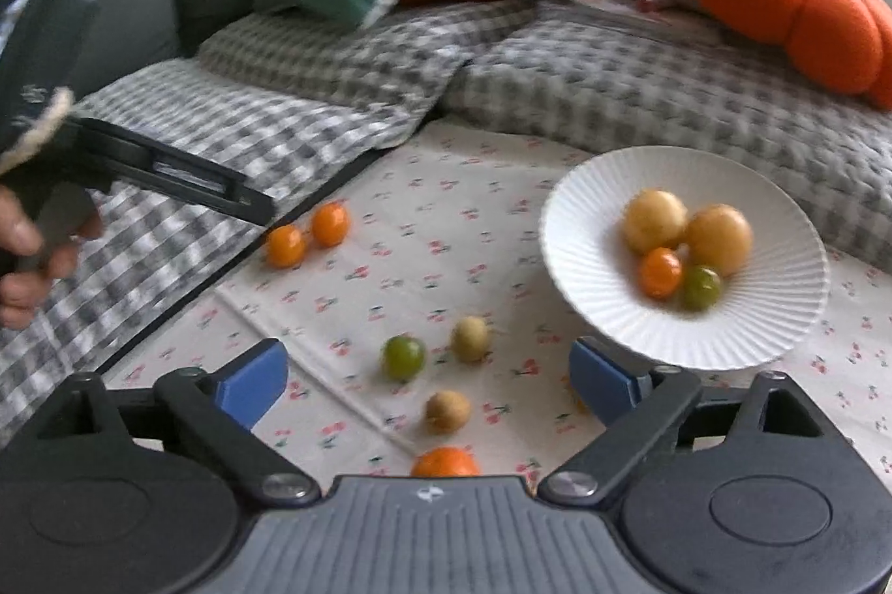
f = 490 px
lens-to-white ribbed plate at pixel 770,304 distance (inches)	10.1
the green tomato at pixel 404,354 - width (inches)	1.0
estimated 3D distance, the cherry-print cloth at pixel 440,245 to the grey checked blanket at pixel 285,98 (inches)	10.2
